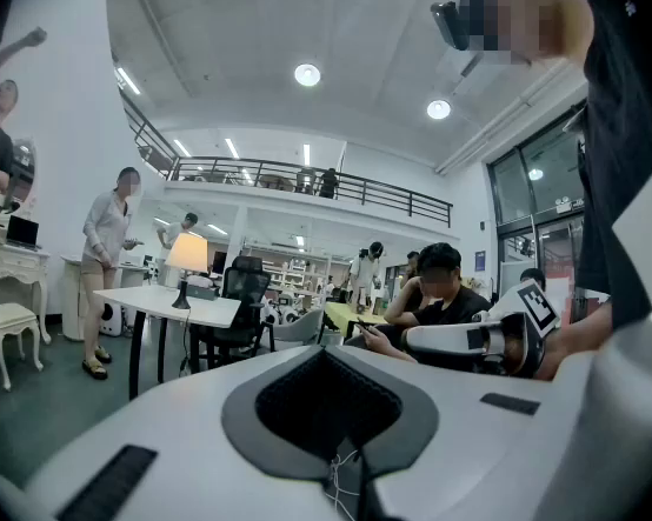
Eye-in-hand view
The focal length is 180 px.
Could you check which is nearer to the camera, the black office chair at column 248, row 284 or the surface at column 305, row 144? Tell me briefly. Going with the black office chair at column 248, row 284.
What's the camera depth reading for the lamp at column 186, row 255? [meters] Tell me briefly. Close to 0.67 m.
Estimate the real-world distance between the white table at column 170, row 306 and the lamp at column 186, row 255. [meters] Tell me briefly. About 0.27 m.
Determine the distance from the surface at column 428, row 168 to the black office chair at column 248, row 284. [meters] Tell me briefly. My estimate is 5.31 m.
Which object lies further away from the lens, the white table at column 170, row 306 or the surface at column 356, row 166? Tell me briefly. Farther: the surface at column 356, row 166
